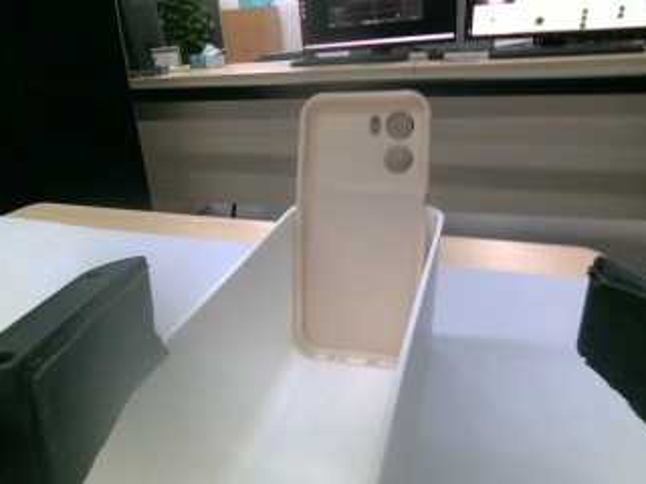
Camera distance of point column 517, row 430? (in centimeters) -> 23.6
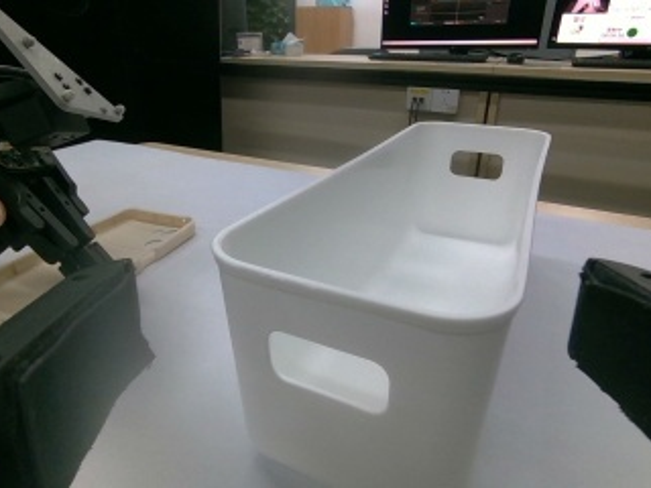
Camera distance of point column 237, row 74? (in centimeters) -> 153.4
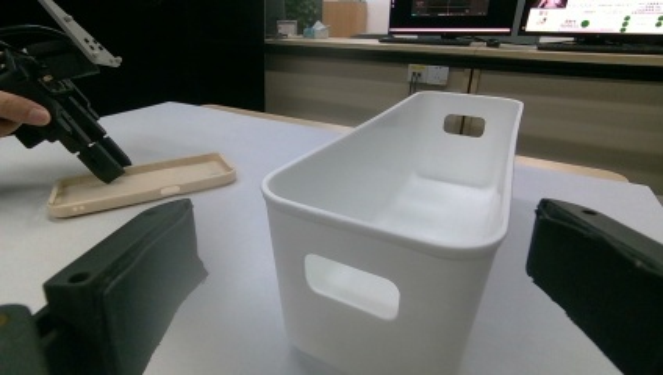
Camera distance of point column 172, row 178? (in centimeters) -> 37.6
